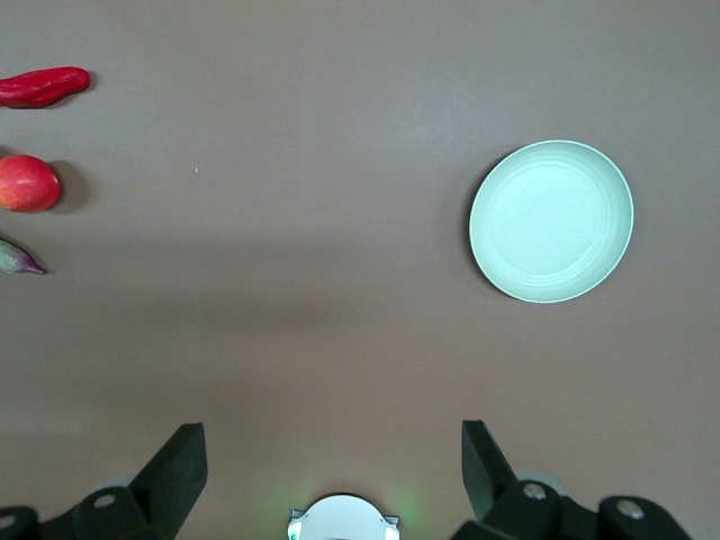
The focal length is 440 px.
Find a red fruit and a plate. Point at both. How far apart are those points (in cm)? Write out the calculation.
Red fruit: at (28, 180), depth ≈ 56.6 cm
Plate: at (551, 214), depth ≈ 61.7 cm
Offset in the image plane ≈ 70.8 cm
Depth offset = 61.7 - 56.6 = 5.1 cm
Total distance = sqrt(offset in the image plane^2 + depth offset^2) = sqrt(70.8^2 + 5.1^2) = 71.0 cm
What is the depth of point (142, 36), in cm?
57.9
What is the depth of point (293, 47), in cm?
57.8
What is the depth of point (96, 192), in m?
0.625
